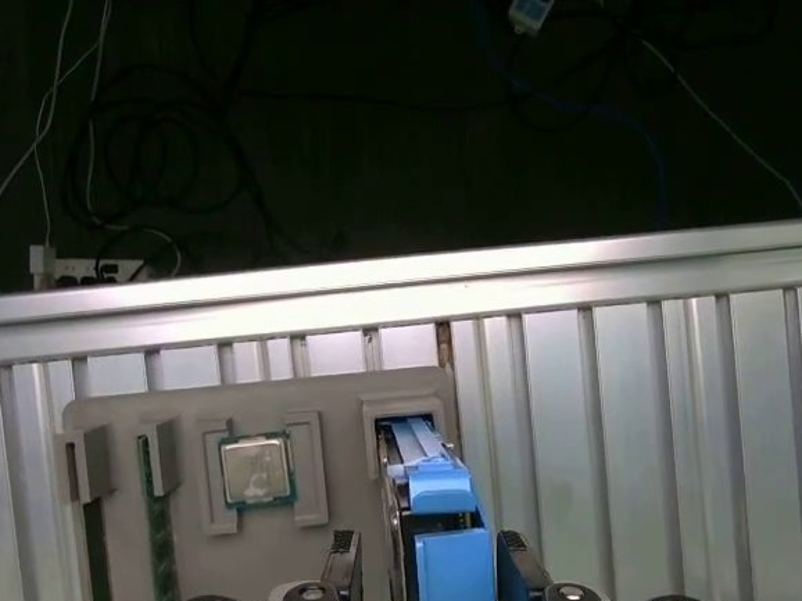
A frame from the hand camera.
estimated width of the processor chip = 35 millimetres.
the grey holder tray distance from viewpoint = 289 millimetres.
measured distance the processor chip at (256,468) to the disk at (440,557) = 159 millimetres.
farther of the disk and the processor chip = The processor chip.
